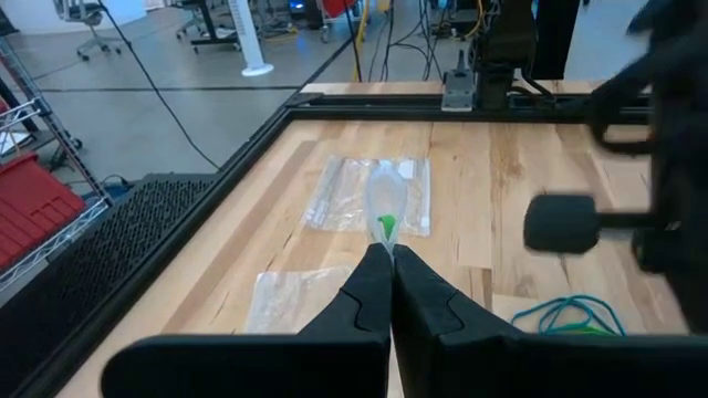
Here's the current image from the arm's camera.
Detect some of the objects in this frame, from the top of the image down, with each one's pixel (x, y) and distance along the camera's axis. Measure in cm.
clear ziplock bag: [337, 202], 47.4 cm
red plastic bin: [34, 205], 103.1 cm
metal wire shelf: [75, 227], 109.5 cm
clear ziplock bag: [281, 302], 36.0 cm
teal cord: [545, 325], 30.6 cm

